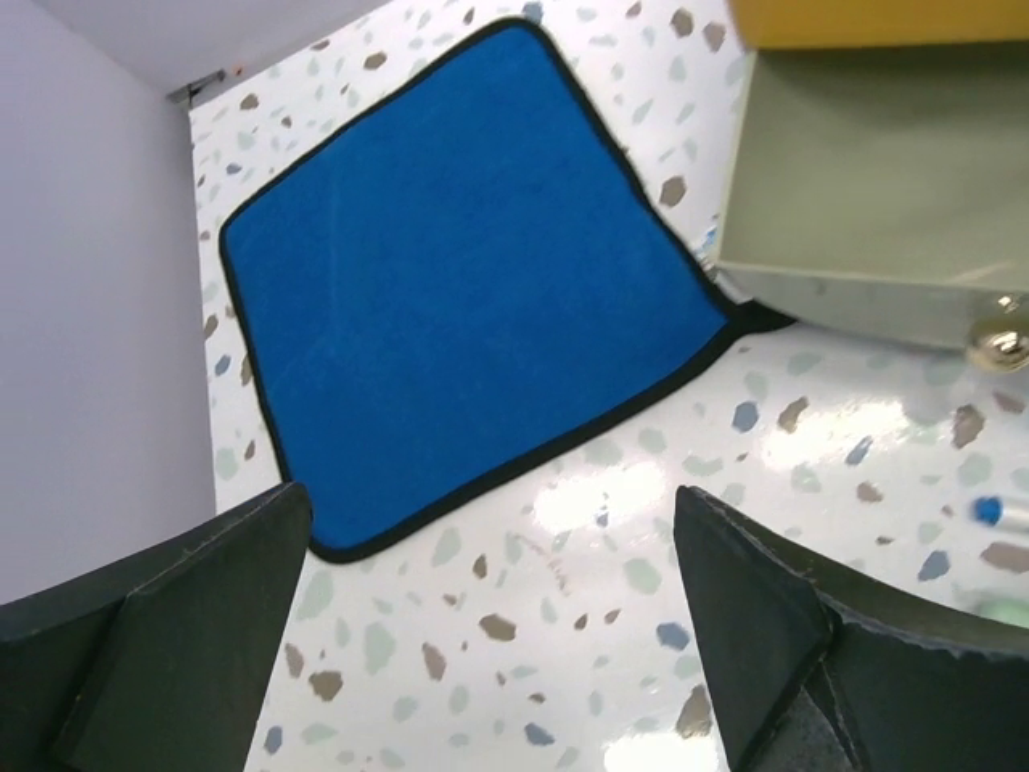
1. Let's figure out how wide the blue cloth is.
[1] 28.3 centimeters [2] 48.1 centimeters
[1] 28.3 centimeters
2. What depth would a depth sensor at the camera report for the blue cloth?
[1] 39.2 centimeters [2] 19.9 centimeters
[1] 39.2 centimeters
